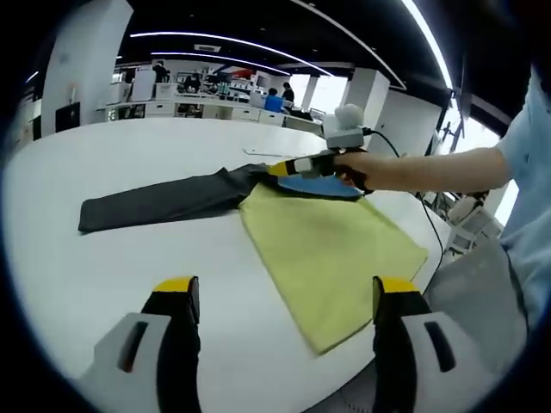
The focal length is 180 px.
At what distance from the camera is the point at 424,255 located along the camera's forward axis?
1.067 feet

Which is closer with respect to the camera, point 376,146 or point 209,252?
point 209,252

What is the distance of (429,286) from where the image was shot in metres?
0.237

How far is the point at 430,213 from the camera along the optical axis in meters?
0.611

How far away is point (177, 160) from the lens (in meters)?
0.395

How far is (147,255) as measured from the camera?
0.168 meters

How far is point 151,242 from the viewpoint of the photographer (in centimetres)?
18.7

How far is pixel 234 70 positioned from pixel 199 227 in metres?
7.134

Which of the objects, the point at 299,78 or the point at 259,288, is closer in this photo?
the point at 259,288

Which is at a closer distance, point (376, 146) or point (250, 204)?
point (250, 204)

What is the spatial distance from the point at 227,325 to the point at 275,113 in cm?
271.1

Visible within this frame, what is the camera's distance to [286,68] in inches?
229.51

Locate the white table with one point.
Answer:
[103, 267]

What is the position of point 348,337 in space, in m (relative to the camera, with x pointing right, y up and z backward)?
(0.072, -0.151, -0.151)

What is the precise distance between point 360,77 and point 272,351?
5.259 metres

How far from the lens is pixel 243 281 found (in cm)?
18.9

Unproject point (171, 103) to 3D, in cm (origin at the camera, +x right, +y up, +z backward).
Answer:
(-135.4, 118.9, -164.4)

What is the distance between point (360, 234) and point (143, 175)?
1.536ft
